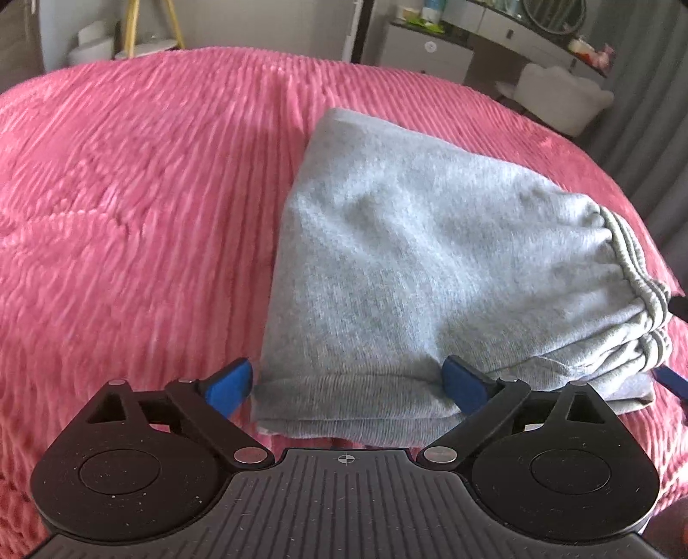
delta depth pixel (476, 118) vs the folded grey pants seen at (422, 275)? 28.7 cm
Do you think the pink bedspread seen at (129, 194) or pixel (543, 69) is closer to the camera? the pink bedspread seen at (129, 194)
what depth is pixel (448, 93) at 48.4 cm
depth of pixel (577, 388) 8.0 cm
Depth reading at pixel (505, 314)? 17.2 cm
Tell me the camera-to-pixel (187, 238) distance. 20.7 cm
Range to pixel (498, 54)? 112.3 cm
